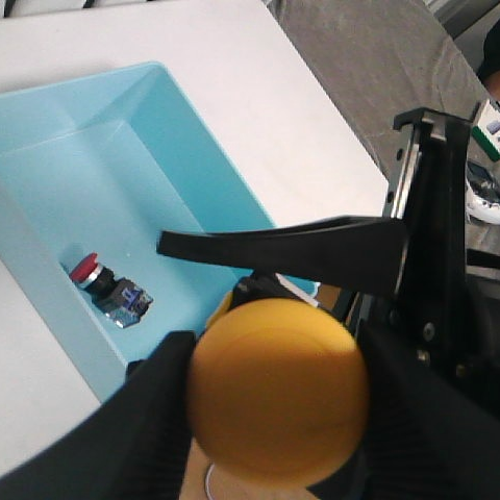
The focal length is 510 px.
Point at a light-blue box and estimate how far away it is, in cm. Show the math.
Location: (79, 167)
Endpoints: (8, 267), (207, 128)
Span in the image = √((207 - 8)² + (267 - 128)²) = 243 px
Real span ≈ 24.8 cm
Depth = focal length · real span / span in the image = 510 · 24.8 / 243 = 52.0 cm
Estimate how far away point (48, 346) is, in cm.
47.9
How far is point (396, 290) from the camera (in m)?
0.149
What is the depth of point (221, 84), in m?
0.784
